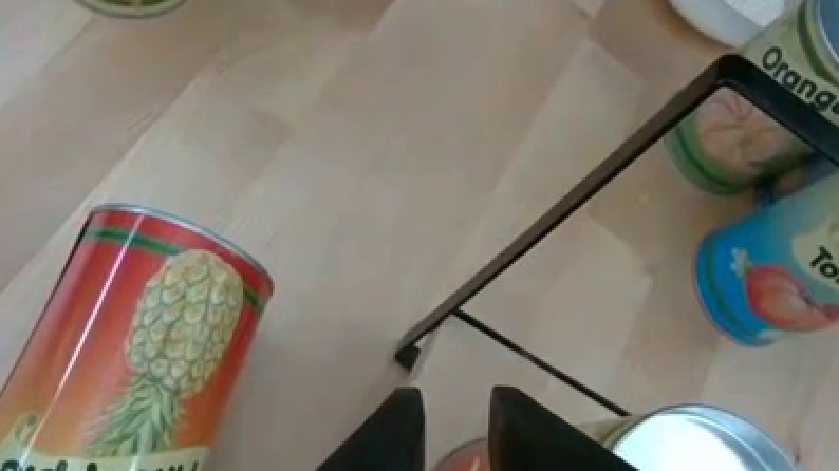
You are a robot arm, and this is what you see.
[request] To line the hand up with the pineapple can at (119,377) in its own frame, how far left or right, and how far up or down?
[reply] left: 3.4 inches / down: 1.3 inches
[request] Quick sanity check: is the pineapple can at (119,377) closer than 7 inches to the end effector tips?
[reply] yes
